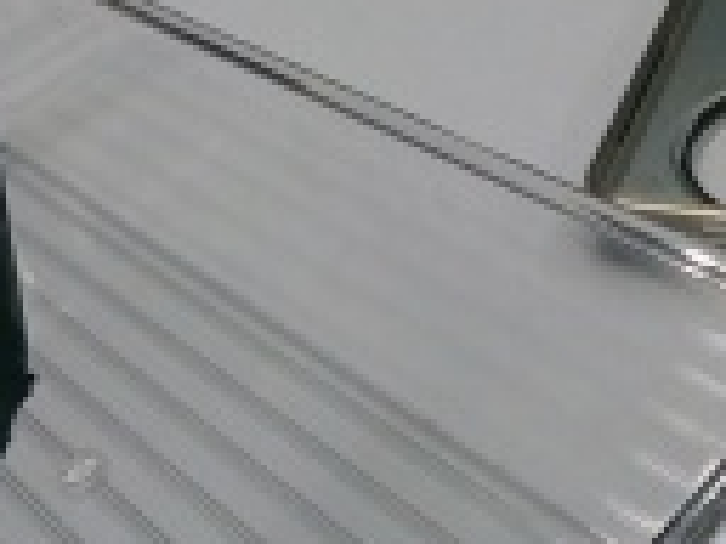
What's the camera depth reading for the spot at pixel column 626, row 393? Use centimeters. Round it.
Roughly 22cm
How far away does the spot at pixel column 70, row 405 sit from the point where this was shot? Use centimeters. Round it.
Roughly 25cm
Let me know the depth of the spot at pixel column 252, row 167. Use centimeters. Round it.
Roughly 29cm
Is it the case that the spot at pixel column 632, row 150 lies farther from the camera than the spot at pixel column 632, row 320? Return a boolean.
True
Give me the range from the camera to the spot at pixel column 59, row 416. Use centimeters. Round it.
Roughly 25cm
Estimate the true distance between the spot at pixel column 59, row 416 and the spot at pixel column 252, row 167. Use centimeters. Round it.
Roughly 8cm
